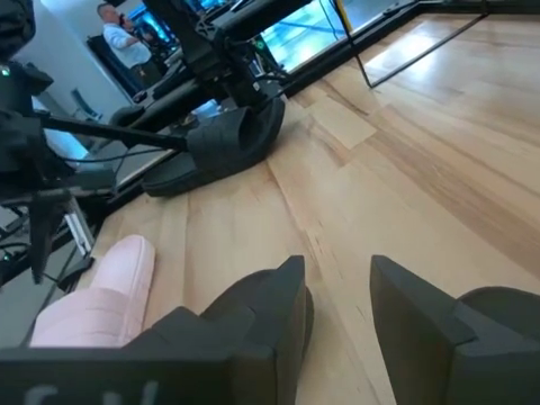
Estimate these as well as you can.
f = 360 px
lateral and vertical gripper move to the pink slide near (93, 318): left by 219 millimeters and down by 173 millimeters
depth to the pink slide near (93, 318): 352 millimeters
forward distance from fingertips along the tool axis to the black slide near (232, 142): 416 millimeters
